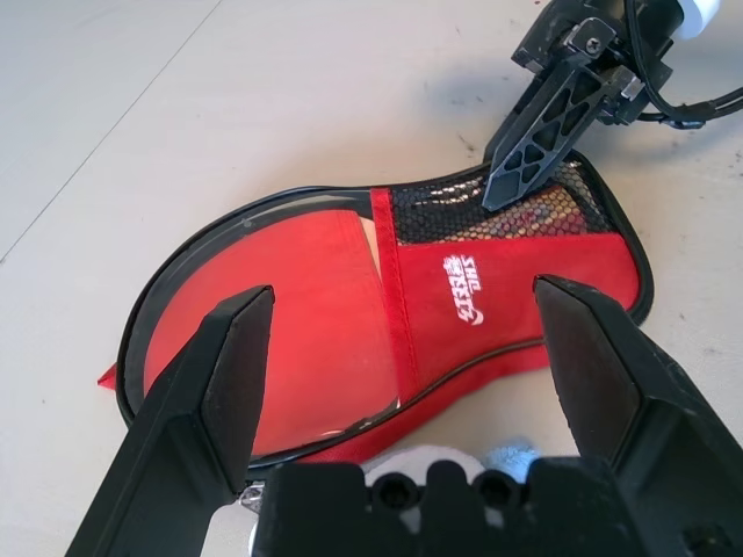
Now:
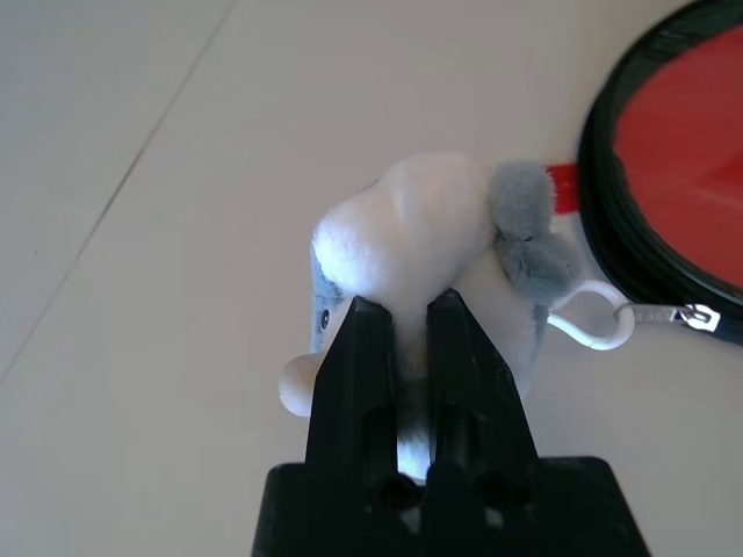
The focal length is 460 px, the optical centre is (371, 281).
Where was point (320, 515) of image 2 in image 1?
on the gripper
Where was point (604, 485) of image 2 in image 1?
on the gripper
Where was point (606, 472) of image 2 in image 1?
on the gripper
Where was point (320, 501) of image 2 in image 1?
on the gripper
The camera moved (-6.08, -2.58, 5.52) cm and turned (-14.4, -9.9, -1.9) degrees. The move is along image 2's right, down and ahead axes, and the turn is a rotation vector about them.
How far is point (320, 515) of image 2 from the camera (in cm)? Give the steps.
In image 1: it moves with the camera, so can't triangulate
Depth ≈ 6.0 cm
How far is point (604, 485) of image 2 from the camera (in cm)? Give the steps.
In image 1: it moves with the camera, so can't triangulate
Depth ≈ 6.1 cm
